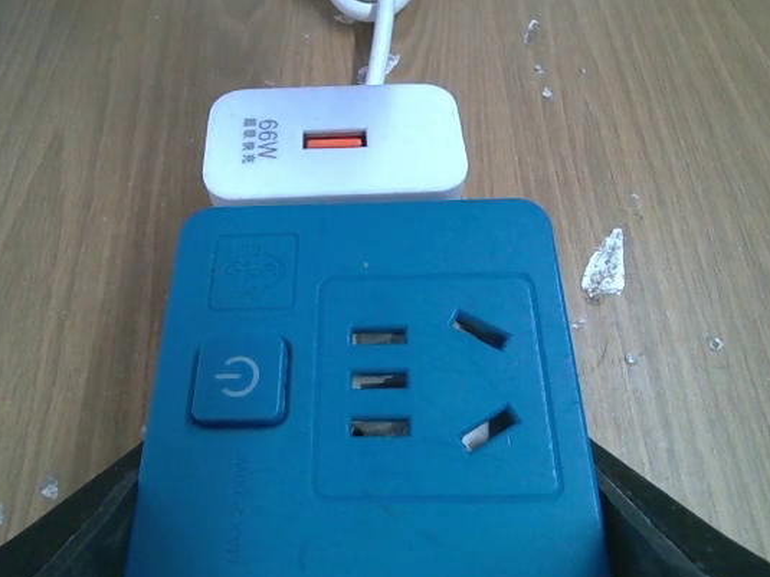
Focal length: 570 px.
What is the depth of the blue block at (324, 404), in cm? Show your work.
True size ≈ 5.9 cm
Edge pixels: (151, 404), (580, 404)
Apparent size = 580 - 151 = 429 px
Depth = focal length × true size / apparent size = 570 × 5.9 / 429 = 7.8 cm
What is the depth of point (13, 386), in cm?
17.0
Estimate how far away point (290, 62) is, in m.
0.232
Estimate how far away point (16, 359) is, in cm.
17.4
